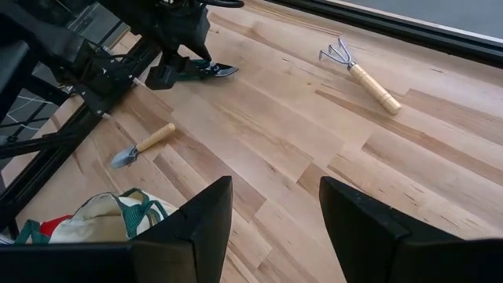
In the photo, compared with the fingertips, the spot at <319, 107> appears higher.
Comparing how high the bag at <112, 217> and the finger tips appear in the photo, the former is lower.
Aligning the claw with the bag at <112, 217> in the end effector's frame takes 20.9 centimeters left and 16.4 centimeters down.
